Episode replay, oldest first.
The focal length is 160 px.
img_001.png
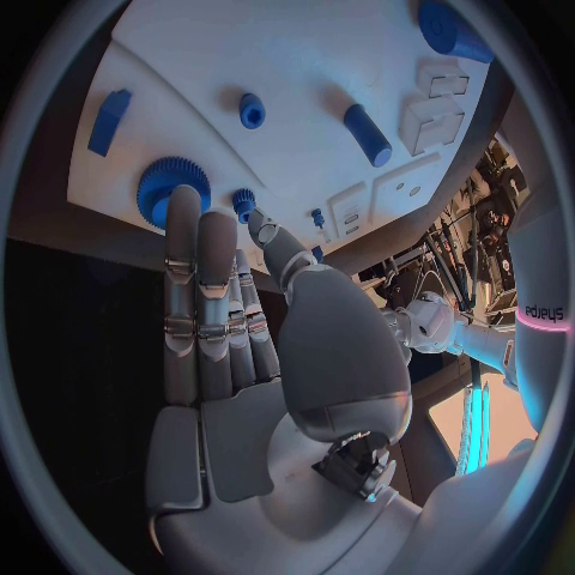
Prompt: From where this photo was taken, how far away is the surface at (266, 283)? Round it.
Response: The distance between the lens and the surface at (266, 283) is 39 cm.

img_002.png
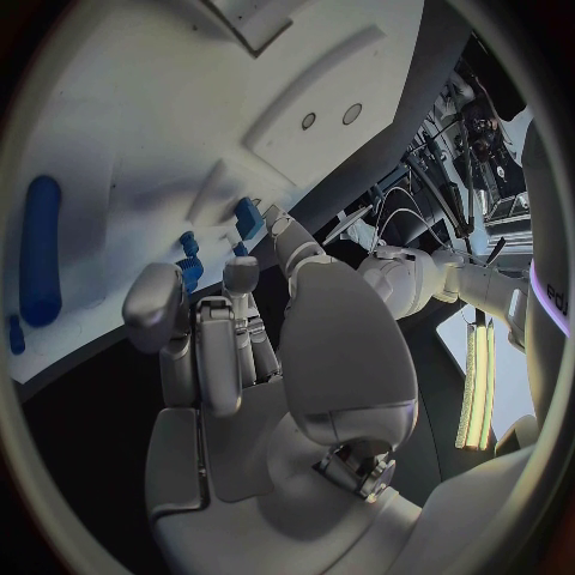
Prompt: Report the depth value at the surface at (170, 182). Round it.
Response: From where the picture was taken, the surface at (170, 182) is about 7 cm away.

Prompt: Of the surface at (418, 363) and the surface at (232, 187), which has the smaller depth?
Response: Of the surface at (418, 363) and the surface at (232, 187), the lower depth value goes to the surface at (232, 187).

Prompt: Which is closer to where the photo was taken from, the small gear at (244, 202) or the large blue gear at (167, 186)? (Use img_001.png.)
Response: The nearer to the camera, of the small gear at (244, 202) and the large blue gear at (167, 186), is the large blue gear.

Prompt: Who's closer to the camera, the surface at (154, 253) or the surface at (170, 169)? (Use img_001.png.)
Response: Of the surface at (154, 253) and the surface at (170, 169), nearest the camera position is the surface at (170, 169).

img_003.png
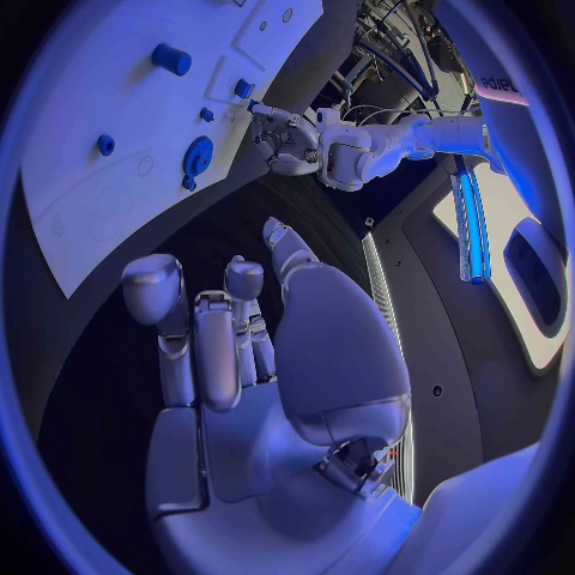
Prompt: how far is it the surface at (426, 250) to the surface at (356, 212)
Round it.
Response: The distance separating the surface at (426, 250) and the surface at (356, 212) is roughly 156 cm.

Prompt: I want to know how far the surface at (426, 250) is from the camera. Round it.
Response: Relative to the camera, the surface at (426, 250) sits at a depth of 150 cm.

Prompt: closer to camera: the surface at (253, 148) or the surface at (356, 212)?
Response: Between the surface at (253, 148) and the surface at (356, 212), the one that comes first in depth is the surface at (253, 148).

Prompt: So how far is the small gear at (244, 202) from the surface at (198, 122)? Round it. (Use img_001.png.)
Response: The distance separating the small gear at (244, 202) and the surface at (198, 122) is roughly 7 cm.

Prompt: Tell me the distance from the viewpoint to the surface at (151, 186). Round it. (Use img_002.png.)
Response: Seen from the camera, the surface at (151, 186) lies at a depth of 7 cm.

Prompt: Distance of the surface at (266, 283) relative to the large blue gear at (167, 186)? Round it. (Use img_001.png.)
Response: The 3D distance between the large blue gear at (167, 186) and the surface at (266, 283) comes to 31 cm.

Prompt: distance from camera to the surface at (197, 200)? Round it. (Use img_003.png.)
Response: As far as I can tell, the surface at (197, 200) is 34 cm from the camera.

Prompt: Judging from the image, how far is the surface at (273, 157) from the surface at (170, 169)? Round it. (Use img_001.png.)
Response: The segment joining the surface at (273, 157) and the surface at (170, 169) has a length of 7 cm.

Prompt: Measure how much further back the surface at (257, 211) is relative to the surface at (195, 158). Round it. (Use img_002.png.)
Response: The depth gap between the surface at (195, 158) and the farther surface at (257, 211) is 5 cm.

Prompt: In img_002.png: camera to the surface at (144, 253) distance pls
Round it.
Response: The distance from the camera to the surface at (144, 253) is 10 cm.

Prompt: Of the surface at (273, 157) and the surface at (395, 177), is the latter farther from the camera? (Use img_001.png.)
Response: Yes

